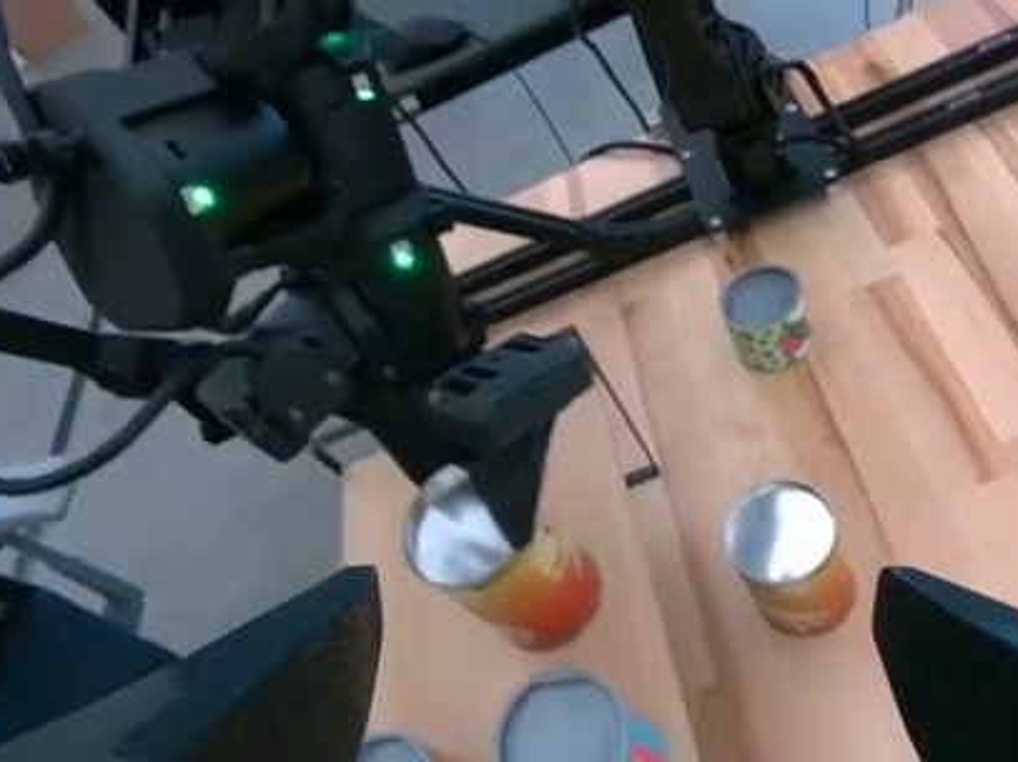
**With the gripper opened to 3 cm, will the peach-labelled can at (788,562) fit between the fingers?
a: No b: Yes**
a

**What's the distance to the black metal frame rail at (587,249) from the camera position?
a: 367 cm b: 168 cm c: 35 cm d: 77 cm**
d

